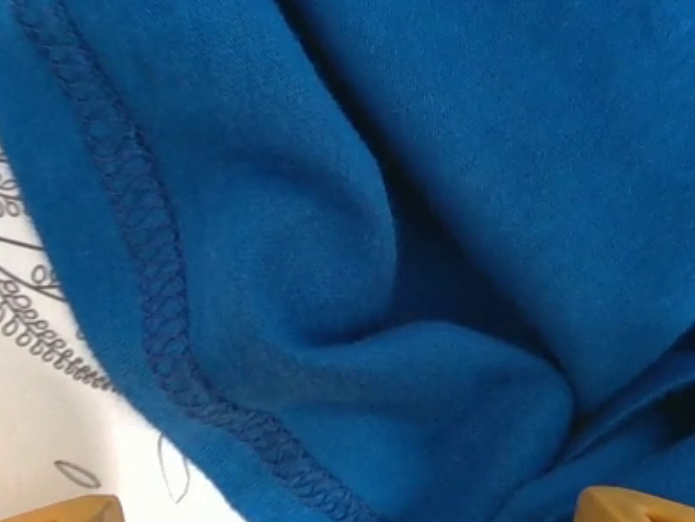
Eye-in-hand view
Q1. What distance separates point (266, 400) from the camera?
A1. 9.6 cm.

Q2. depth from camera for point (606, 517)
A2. It's about 8.3 cm away.

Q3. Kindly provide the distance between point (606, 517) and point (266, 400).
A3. That's roughly 4.6 cm.

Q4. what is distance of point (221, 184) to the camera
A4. Approximately 9.0 cm.

